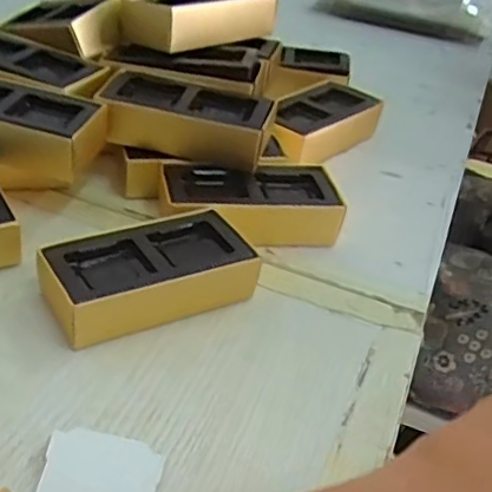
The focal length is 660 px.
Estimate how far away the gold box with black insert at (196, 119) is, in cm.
44.2
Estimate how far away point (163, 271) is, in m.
0.36
